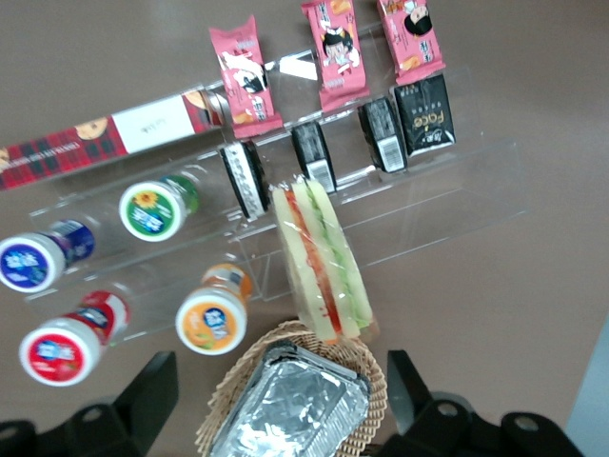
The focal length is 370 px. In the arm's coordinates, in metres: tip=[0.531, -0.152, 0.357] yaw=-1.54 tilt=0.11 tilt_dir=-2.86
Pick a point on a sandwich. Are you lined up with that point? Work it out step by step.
Sandwich: pixel (323, 259)
Where the gripper would land: (292, 248)
Offset right in the picture: about 0.026 m
Offset up in the picture: about -0.008 m
Picture right, in the arm's axes = (cos(yaw), sin(yaw)) = (cos(-1.54), sin(-1.54)) = (0.031, -1.000)
Picture up, in the arm's axes = (-sin(yaw), cos(yaw)) = (1.000, 0.031)
Move = offset right * picture right + offset up * picture up = 0.026 * (0.031, -1.000) + (-0.008) * (1.000, 0.031) = (-0.007, -0.026) m
Goal = tip + move = (0.531, -0.152) + (-0.007, -0.026) = (0.524, -0.178) m
Length of the move = sqrt((-0.007)^2 + (-0.026)^2) = 0.027 m
Lined up (within 0.02 m)? 0.027 >= 0.02, so no
